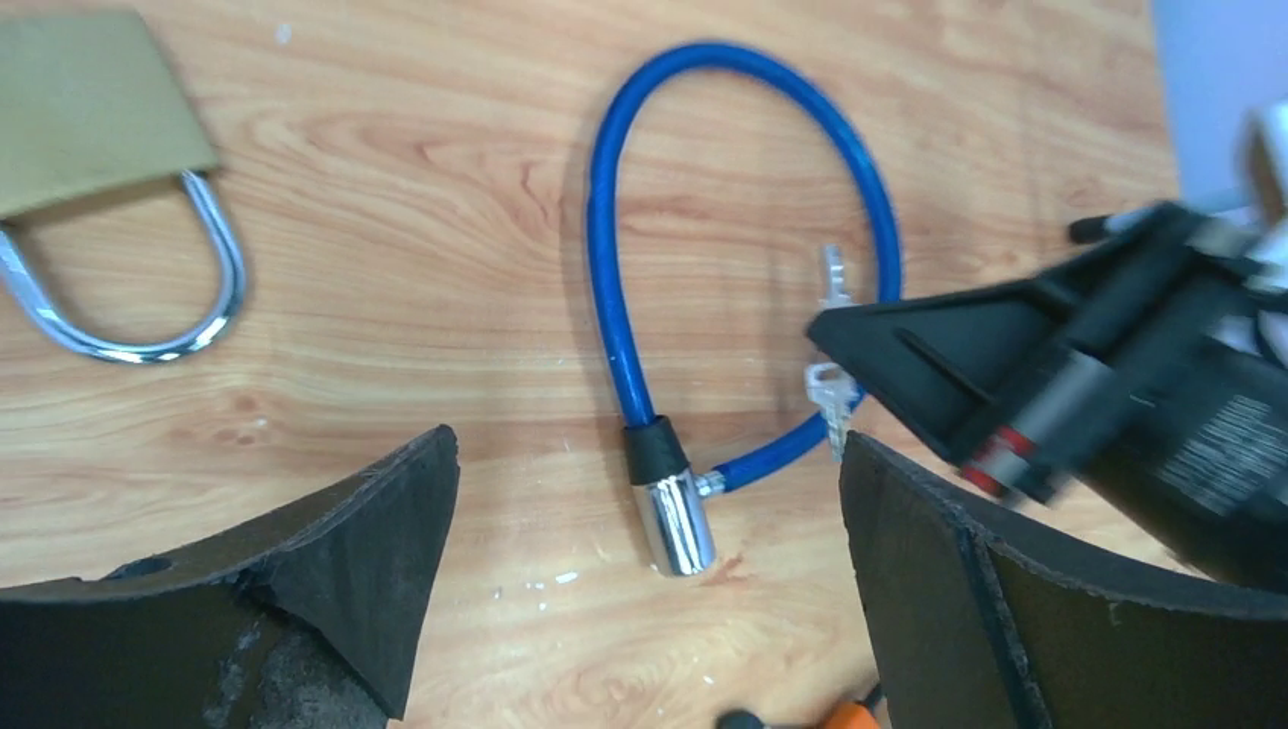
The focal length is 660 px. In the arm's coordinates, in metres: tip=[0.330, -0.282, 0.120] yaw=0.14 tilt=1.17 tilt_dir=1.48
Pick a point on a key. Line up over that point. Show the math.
Key: at (831, 398)
Spot straight below the gripper: (505, 471)
Error right in the picture ≈ 0.127 m
Error up in the picture ≈ 0.034 m
Picture right, in the arm's axes = (cos(yaw), sin(yaw)) = (cos(0.14), sin(0.14)) = (0.990, 0.140)
Picture up, in the arm's axes = (-sin(yaw), cos(yaw)) = (-0.140, 0.990)
Move = error right * picture right + error up * picture up = 0.127 * (0.990, 0.140) + 0.034 * (-0.140, 0.990) = (0.121, 0.051) m
Goal = tip + move = (0.330, -0.282) + (0.121, 0.051) = (0.451, -0.231) m
Length of the move = sqrt(0.121^2 + 0.051^2) = 0.131 m
Lined up to begin with (within 0.02 m)? 0.131 >= 0.02, so no
